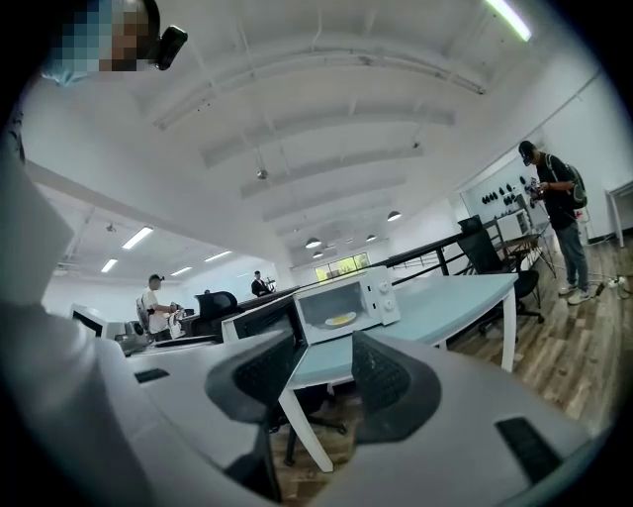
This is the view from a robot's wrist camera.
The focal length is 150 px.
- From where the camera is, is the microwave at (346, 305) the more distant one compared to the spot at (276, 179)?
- no
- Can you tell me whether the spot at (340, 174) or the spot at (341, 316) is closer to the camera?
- the spot at (341, 316)
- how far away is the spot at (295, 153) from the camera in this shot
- 2.84 meters
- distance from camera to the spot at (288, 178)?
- 3.46 meters
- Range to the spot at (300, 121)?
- 2.13 meters
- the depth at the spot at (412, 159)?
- 3.66 meters
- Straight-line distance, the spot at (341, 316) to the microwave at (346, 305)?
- 0.16 meters
